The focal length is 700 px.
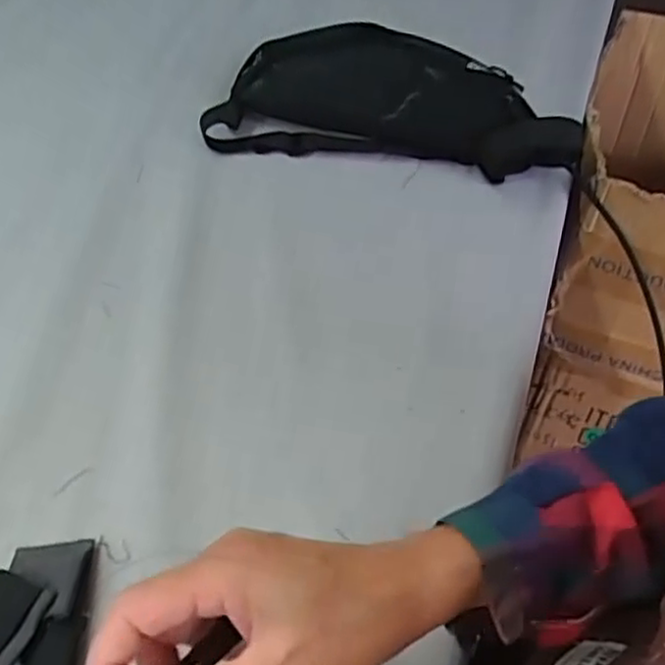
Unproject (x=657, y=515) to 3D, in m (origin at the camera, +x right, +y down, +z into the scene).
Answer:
(0.154, 0.086, 0.326)

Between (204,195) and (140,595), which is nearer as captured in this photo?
(140,595)

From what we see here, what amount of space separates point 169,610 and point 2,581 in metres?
0.172

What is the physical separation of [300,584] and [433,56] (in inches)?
20.08

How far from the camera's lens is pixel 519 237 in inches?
23.79

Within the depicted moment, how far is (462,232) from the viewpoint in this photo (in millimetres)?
601

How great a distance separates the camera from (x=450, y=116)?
1.946 ft

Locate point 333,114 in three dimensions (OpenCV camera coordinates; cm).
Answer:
(0.1, -19.8, 63.1)

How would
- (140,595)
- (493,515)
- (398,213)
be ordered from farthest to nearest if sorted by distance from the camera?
(398,213)
(493,515)
(140,595)

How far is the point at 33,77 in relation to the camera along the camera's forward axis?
2.038ft

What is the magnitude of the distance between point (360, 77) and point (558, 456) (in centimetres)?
39.5

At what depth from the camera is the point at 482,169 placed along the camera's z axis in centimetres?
61.8

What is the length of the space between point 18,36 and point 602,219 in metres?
0.560

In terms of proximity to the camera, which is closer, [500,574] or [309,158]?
[500,574]

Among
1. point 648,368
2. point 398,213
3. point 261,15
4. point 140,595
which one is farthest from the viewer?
point 261,15

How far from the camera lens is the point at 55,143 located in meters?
0.604

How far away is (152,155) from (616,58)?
2.396 ft

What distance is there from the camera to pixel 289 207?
1.953 ft

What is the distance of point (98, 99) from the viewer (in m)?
0.611

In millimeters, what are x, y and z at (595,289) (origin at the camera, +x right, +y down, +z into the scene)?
(249, -40, 654)

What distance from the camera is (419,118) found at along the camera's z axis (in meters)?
0.595

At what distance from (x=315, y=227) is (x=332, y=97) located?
124 mm

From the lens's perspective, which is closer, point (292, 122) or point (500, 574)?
point (500, 574)
